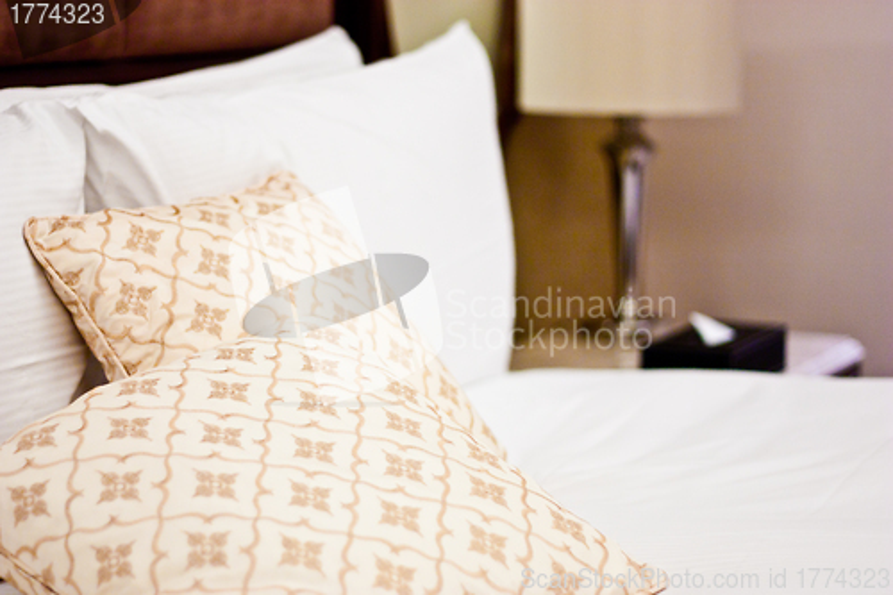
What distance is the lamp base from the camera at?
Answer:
1.91 metres.
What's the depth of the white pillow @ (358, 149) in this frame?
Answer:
1.39 metres.
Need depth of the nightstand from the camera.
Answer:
1.79 metres.
